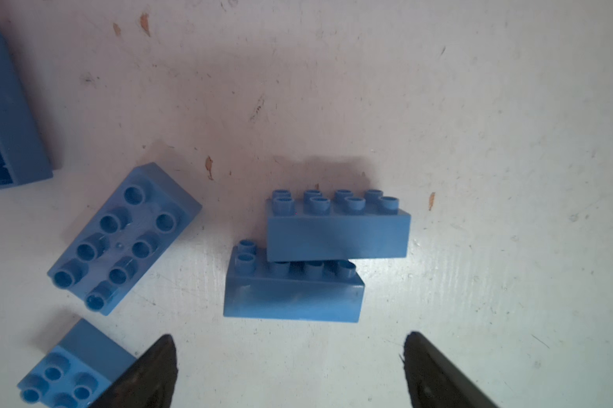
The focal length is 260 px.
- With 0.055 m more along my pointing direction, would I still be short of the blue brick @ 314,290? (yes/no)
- No
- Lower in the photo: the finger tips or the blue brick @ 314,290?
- The finger tips
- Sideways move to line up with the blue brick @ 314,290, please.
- Right 1.4 cm
